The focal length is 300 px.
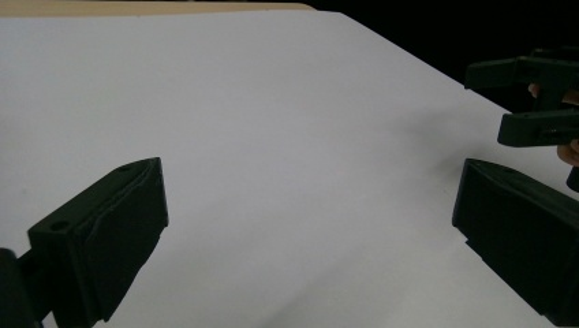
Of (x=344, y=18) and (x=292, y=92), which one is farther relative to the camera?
(x=344, y=18)

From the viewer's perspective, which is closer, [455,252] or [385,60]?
[455,252]

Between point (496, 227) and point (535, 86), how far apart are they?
0.253 m

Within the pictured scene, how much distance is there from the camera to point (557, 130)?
188 millimetres

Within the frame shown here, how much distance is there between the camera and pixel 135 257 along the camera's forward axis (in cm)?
7.4

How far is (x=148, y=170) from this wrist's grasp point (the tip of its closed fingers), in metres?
0.058

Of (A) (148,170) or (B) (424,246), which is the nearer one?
(A) (148,170)

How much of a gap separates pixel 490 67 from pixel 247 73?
23.9 cm

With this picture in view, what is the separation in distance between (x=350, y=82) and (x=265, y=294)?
29.2 cm

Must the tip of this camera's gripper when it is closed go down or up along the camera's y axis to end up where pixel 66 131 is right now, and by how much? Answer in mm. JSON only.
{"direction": "up", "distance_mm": 29}

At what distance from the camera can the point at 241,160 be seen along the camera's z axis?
0.756 feet

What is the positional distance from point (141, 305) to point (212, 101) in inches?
7.20

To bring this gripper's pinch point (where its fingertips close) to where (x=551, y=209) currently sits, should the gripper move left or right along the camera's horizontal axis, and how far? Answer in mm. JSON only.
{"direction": "right", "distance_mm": 47}

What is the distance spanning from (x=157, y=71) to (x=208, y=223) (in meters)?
0.180

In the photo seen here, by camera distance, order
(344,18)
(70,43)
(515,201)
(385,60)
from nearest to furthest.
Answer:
(515,201), (70,43), (385,60), (344,18)

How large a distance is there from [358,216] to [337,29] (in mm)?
401

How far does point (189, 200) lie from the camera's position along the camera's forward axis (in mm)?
193

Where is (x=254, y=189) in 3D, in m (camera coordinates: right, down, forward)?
(-0.024, 0.019, 0.214)

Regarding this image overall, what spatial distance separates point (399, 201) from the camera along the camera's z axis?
0.804ft

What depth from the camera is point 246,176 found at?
0.723 ft

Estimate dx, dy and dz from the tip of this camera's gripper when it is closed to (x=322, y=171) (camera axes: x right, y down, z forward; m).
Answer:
(0.018, 0.000, 0.134)

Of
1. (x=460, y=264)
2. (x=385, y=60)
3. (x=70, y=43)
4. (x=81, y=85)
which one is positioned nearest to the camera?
(x=460, y=264)

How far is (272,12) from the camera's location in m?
0.484

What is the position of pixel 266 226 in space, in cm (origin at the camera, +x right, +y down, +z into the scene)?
(-1.4, 4.1, 19.4)

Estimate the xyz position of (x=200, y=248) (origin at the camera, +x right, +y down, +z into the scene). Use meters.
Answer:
(-0.051, 0.049, 0.172)

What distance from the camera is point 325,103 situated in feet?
1.068

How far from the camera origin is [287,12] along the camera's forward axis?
50.4cm
